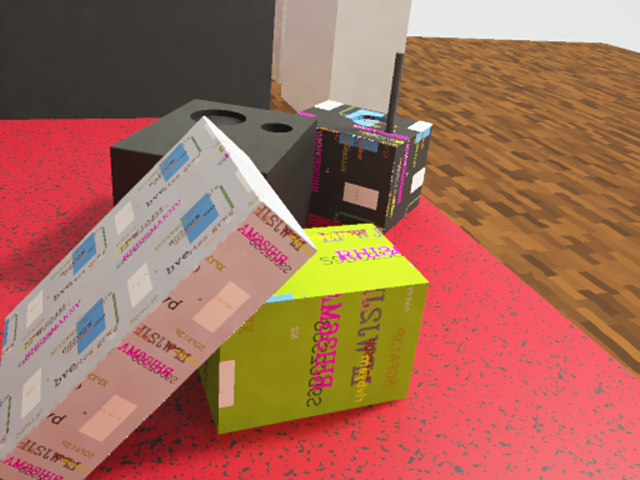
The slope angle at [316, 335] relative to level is 90°.
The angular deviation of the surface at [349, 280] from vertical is 90°.
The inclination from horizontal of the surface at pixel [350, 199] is 90°.
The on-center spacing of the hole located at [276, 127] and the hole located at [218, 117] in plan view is 1.4 inches.
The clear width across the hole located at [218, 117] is 1.3 inches.
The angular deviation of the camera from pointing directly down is 63°.
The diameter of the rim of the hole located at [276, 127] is 0.7 inches.
